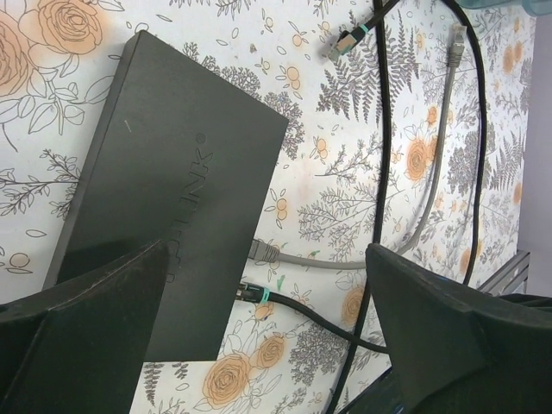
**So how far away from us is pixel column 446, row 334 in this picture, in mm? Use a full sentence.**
From where the picture was taken, pixel column 446, row 334 is about 82 millimetres away.

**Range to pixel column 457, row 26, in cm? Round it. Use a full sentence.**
Pixel column 457, row 26 has a depth from the camera of 38 centimetres.

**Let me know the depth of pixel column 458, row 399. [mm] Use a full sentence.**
Along the camera's viewing axis, pixel column 458, row 399 is 78 millimetres out.

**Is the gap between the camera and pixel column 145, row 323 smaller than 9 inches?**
yep

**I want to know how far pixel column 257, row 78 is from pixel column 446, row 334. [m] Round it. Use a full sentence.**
A straight line from pixel column 257, row 78 to pixel column 446, row 334 would be 0.19 metres long.

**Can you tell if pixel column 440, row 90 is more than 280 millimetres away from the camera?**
yep

